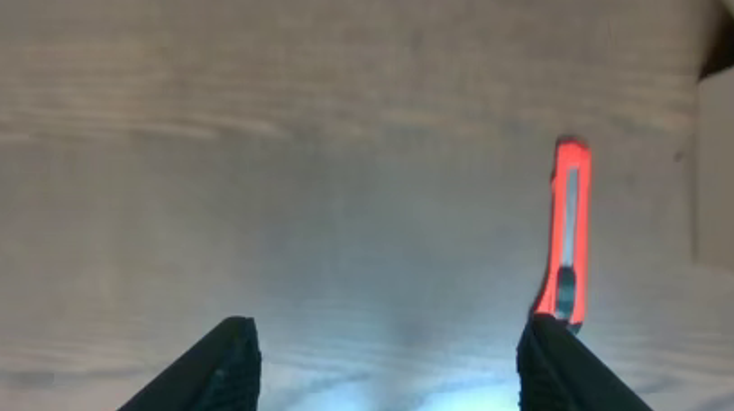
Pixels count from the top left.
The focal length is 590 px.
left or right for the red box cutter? right
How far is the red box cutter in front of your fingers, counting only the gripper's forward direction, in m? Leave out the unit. 0.261
